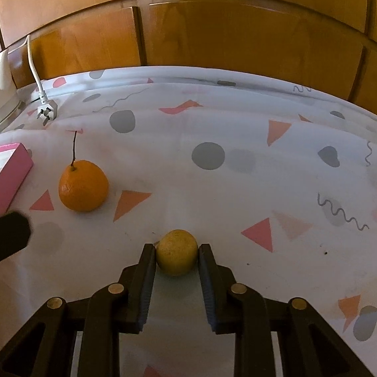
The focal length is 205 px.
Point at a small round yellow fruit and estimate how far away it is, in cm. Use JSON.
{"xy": [176, 257], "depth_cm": 10.9}
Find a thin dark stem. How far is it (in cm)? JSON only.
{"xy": [73, 150], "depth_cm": 18.9}
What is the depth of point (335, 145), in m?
0.170
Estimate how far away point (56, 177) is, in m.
0.174
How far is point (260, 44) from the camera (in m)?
0.230
